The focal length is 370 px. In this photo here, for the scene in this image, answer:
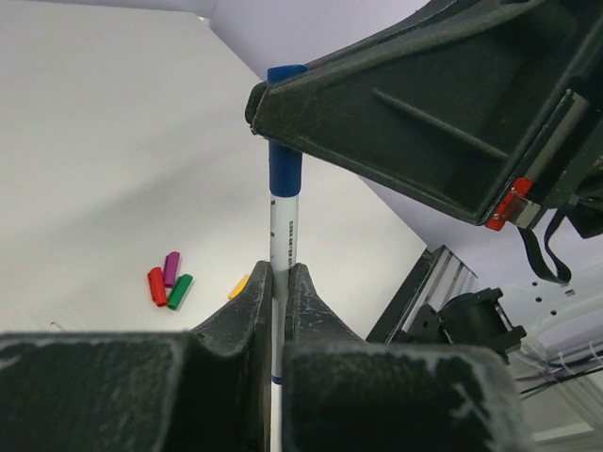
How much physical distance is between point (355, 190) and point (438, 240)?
0.684 ft

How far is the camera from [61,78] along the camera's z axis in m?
0.489

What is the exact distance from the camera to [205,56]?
28.00 inches

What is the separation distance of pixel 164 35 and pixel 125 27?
0.231 ft

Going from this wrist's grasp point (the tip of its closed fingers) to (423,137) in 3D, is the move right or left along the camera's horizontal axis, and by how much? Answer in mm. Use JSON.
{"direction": "right", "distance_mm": 37}

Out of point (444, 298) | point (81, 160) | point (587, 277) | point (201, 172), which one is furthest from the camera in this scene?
point (444, 298)

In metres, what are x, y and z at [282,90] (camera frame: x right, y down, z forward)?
(-0.005, -0.037, 0.100)

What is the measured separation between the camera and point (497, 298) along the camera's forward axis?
0.420m

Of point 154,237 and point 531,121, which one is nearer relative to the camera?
point 531,121

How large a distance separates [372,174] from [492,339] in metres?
0.375

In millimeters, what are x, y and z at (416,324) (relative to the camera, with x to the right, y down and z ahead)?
(173, 142, 546)

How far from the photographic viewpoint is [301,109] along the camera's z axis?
103 millimetres

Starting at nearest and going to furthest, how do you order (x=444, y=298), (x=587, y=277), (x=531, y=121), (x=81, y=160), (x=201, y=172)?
(x=531, y=121) → (x=587, y=277) → (x=81, y=160) → (x=201, y=172) → (x=444, y=298)

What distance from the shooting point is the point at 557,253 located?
0.637 m

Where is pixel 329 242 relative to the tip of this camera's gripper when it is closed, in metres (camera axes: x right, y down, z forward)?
(0.043, 0.003, 0.424)

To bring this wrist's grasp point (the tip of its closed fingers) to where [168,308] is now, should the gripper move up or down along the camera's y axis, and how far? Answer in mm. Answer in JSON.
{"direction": "down", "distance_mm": 63}

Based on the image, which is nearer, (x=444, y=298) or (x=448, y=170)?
(x=448, y=170)

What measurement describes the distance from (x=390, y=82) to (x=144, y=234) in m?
0.372

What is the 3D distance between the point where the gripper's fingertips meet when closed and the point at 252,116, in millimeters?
65

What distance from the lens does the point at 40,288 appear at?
32.8 cm

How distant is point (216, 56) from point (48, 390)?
80.1 cm

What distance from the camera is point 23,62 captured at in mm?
472

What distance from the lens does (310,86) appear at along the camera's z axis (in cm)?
10.1

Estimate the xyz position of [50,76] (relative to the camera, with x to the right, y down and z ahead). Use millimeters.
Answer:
(-330, -200, 481)

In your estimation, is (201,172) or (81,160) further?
(201,172)

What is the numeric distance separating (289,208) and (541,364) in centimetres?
76.5

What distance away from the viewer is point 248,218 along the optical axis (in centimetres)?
51.1
